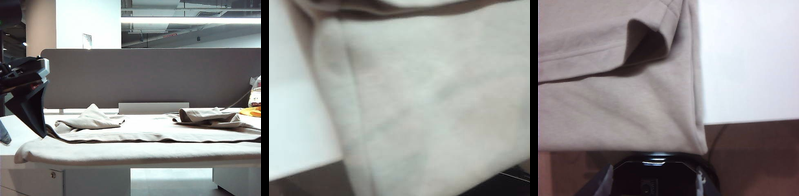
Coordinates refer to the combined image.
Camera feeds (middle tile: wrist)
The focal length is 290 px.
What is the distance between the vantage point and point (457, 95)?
14.2 centimetres

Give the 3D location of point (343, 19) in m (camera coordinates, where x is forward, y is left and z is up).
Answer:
(0.140, 0.026, 0.036)

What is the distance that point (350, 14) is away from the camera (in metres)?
0.140

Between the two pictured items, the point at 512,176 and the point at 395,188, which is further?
the point at 512,176

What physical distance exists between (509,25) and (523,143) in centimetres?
6.1

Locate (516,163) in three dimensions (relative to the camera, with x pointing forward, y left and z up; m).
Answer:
(0.144, -0.059, -0.033)

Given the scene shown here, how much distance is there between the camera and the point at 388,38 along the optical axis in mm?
141

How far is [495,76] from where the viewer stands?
145mm

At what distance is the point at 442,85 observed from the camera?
0.142 metres

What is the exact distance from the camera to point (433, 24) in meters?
0.144

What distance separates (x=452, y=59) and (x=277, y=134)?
3.40 inches

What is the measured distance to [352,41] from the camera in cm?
14.0

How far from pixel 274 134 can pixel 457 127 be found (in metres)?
0.082

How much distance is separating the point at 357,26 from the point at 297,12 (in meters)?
0.027

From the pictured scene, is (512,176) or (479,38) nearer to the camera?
(479,38)

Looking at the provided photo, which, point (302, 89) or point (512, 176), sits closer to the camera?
point (302, 89)

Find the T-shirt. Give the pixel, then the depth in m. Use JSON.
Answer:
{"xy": [463, 91], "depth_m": 0.143}

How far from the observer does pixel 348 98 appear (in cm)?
13.8
